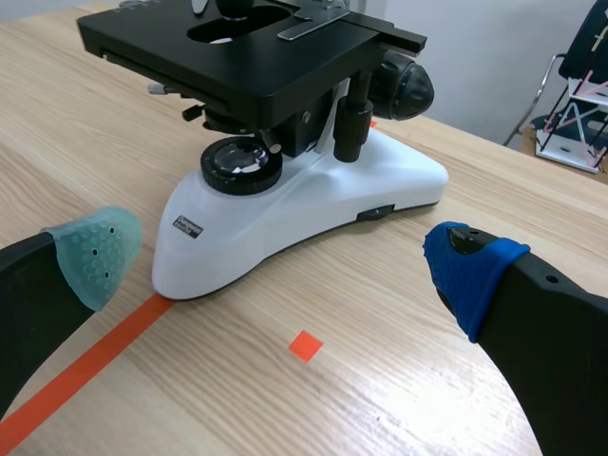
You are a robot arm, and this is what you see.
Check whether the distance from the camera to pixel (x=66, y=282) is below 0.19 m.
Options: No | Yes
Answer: Yes
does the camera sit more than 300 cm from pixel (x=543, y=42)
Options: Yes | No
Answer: No
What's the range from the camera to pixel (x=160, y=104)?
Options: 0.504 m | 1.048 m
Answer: 0.504 m
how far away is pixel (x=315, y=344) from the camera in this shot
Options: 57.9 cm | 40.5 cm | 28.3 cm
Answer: 28.3 cm
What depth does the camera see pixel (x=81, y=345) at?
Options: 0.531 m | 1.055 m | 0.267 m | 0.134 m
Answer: 0.267 m
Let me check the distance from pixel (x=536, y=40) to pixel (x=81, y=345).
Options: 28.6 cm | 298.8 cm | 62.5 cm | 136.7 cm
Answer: 136.7 cm
